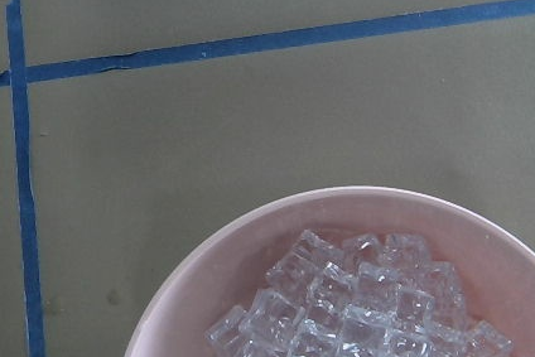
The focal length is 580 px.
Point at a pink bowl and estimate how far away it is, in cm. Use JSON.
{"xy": [512, 290], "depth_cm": 26.2}
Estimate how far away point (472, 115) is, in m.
0.336
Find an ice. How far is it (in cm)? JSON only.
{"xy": [225, 337], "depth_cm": 29.8}
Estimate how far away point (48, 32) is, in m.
0.357
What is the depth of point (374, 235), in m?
0.290
